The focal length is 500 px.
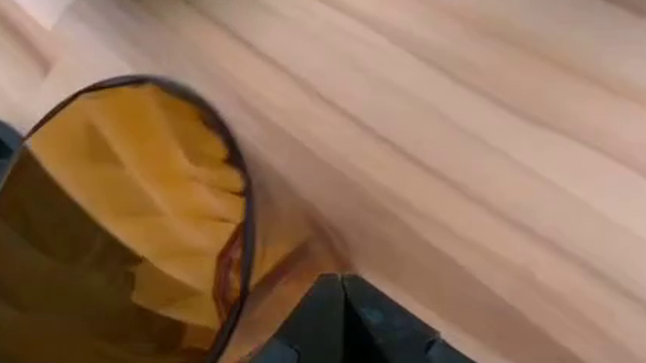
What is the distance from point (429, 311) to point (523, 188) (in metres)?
0.059

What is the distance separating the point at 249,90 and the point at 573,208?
0.155 m

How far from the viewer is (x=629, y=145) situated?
0.597 ft

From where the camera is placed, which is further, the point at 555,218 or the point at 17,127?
the point at 17,127

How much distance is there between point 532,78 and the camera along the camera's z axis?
0.202 meters

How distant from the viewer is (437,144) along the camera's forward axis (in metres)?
0.208

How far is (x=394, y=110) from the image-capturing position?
0.719ft

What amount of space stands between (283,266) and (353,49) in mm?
106

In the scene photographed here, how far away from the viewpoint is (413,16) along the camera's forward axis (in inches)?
9.03

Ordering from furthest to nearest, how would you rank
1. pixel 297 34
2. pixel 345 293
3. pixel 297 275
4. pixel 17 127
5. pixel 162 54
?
1. pixel 17 127
2. pixel 162 54
3. pixel 297 34
4. pixel 297 275
5. pixel 345 293

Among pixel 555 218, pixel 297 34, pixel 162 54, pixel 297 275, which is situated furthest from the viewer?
pixel 162 54

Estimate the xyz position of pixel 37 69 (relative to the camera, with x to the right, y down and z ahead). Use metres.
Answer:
(-0.189, -0.074, 0.320)

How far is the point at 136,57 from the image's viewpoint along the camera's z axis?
11.34 inches

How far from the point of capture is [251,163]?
0.238 meters

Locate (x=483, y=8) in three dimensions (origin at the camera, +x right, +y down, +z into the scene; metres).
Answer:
(0.068, -0.074, 0.218)

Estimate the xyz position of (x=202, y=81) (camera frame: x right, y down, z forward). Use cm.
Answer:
(-6.5, -5.3, 26.4)

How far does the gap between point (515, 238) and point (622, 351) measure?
4.9cm

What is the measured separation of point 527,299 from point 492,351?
0.023m

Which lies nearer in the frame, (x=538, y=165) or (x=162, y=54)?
(x=538, y=165)

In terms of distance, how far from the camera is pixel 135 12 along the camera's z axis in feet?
0.982

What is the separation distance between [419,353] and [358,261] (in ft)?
0.453

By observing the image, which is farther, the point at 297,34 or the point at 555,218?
the point at 297,34

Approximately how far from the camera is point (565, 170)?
187 millimetres
